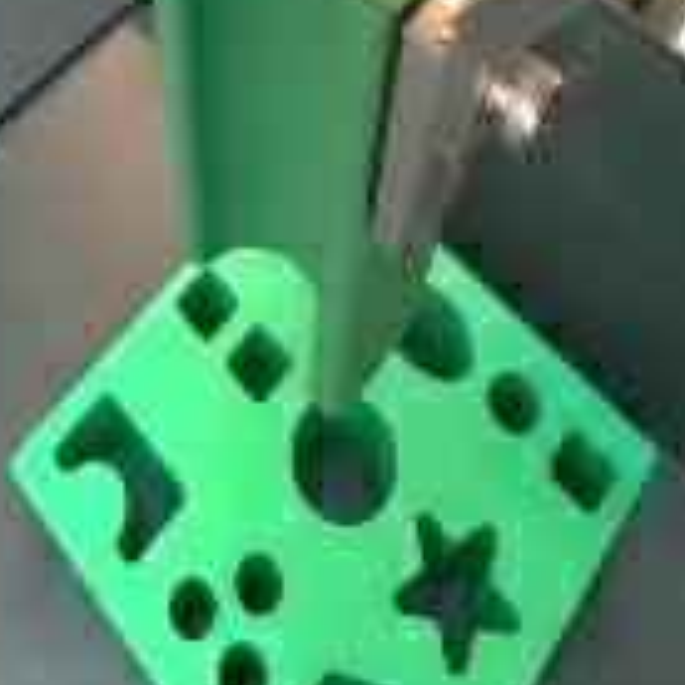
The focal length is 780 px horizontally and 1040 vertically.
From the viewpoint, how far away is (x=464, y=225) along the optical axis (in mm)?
489

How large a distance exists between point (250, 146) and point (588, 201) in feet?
0.962

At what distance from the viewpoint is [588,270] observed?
0.442 meters

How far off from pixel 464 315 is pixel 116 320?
205 millimetres

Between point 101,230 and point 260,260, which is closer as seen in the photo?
point 260,260

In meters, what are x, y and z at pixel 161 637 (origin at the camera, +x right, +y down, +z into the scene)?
(-0.082, 0.100, 0.351)

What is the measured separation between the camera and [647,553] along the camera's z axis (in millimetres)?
449

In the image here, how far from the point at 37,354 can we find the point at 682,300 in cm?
35.3

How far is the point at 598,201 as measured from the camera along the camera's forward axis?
0.416 m

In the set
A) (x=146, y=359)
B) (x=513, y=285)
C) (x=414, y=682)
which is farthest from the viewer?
(x=513, y=285)

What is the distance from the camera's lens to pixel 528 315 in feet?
1.602

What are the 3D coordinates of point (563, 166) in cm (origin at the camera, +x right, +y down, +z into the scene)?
(11.4, -7.0, 41.9)

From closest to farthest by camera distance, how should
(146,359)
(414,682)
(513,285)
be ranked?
(414,682)
(146,359)
(513,285)

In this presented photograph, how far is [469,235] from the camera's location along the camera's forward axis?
1.608 feet

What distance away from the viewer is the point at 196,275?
16.58 inches

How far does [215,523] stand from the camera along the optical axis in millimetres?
373

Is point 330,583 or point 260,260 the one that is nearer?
point 330,583

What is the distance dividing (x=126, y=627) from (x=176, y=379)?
0.096 m

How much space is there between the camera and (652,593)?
0.442 metres

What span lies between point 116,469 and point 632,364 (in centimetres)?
28.6

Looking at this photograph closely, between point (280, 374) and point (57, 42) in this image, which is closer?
point (280, 374)

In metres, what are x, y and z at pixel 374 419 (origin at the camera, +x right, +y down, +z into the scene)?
(0.015, 0.029, 0.410)

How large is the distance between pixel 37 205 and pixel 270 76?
38.3 cm
